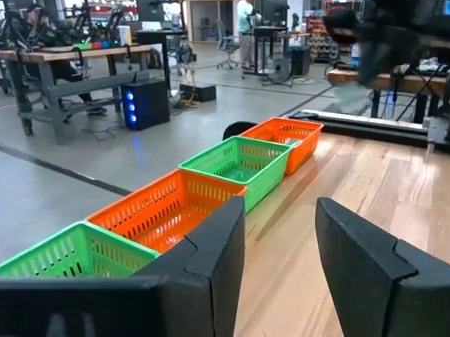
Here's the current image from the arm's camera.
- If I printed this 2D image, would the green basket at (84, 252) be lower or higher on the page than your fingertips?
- lower
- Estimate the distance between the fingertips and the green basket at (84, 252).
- 28.9 centimeters
